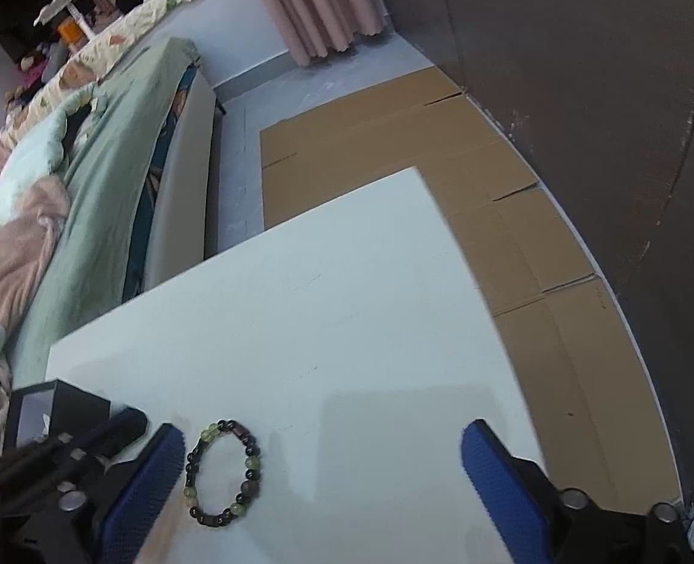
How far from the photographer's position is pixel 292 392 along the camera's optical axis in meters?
0.217

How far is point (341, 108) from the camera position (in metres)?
1.191

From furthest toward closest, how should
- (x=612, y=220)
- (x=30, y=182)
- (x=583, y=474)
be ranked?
(x=30, y=182), (x=612, y=220), (x=583, y=474)

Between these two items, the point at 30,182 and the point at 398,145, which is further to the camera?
the point at 398,145

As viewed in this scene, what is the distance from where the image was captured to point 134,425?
17.4 cm

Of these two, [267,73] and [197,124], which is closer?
[197,124]

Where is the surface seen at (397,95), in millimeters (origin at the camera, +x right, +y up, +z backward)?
(174, 627, -1129)

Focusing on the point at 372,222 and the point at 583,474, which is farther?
the point at 583,474

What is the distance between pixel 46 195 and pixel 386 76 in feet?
3.781

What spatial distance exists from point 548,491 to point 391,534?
121 millimetres

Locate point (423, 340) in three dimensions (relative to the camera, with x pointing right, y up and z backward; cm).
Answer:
(4.3, -3.2, -20.5)

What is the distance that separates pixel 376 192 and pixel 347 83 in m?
1.223

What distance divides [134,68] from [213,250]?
801 millimetres

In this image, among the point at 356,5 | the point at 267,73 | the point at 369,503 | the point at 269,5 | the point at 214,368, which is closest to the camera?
the point at 369,503

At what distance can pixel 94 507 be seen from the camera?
58 mm

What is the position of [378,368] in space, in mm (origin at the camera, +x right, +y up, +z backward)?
(18, -49, -206)

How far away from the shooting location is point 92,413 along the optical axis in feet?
0.792

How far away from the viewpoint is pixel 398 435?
0.183m

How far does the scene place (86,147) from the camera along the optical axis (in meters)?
0.702

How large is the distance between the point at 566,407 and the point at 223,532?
0.577m

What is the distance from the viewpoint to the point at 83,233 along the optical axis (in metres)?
0.493

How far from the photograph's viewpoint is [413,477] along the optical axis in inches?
6.62

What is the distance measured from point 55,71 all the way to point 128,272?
1.983 metres
